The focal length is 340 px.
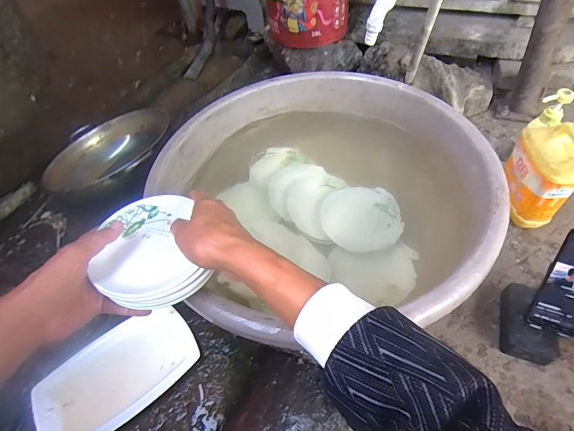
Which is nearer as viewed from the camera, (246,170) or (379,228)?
(379,228)

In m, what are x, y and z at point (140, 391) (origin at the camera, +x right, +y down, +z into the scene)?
(-0.292, 0.356, 0.719)

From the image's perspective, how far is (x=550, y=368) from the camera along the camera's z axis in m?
0.541

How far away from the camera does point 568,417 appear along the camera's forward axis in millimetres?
495

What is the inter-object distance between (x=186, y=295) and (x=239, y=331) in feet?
0.246

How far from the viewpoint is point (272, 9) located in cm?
105.7

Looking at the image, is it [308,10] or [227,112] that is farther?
[308,10]

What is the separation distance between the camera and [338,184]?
67.9 centimetres

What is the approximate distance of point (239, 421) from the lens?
640mm

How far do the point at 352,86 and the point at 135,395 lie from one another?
2.517ft

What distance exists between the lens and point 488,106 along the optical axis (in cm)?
104.8

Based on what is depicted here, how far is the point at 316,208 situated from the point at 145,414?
0.512m

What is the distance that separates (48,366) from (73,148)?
568 mm

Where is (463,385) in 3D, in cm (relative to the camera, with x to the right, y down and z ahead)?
(12.0, 11.5, 22.5)

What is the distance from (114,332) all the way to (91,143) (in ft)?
1.829

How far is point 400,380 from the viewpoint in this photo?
0.773 ft

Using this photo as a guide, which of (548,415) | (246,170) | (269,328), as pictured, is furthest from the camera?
(246,170)

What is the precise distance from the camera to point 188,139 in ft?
2.106

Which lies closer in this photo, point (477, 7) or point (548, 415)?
point (548, 415)

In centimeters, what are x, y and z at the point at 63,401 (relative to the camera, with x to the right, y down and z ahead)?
(-44.0, 37.0, 72.0)

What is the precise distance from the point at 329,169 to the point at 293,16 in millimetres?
557

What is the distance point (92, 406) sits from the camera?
0.715 meters

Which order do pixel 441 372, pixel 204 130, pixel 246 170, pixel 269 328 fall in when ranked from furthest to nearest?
1. pixel 246 170
2. pixel 204 130
3. pixel 269 328
4. pixel 441 372
